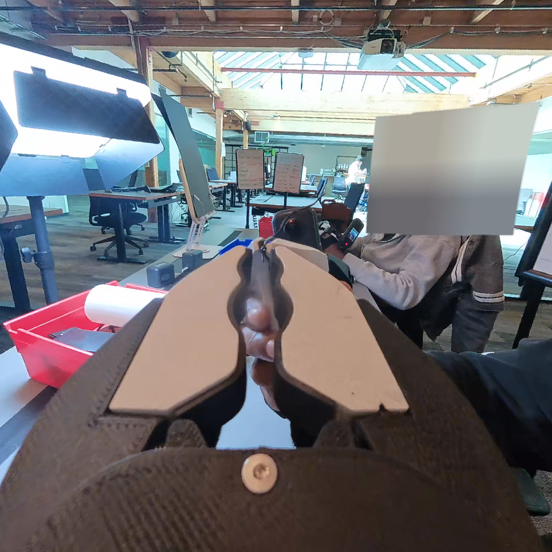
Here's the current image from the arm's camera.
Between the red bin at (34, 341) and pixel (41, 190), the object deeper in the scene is pixel (41, 190).
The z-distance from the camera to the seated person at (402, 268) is 101.3 centimeters.
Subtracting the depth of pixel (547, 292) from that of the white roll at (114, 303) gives -261.4 centimeters.
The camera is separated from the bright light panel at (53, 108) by 34.2 centimeters.
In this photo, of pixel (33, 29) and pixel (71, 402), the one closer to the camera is pixel (71, 402).
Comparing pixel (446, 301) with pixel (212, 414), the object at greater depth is pixel (446, 301).
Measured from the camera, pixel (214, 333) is 8.2 centimeters away.
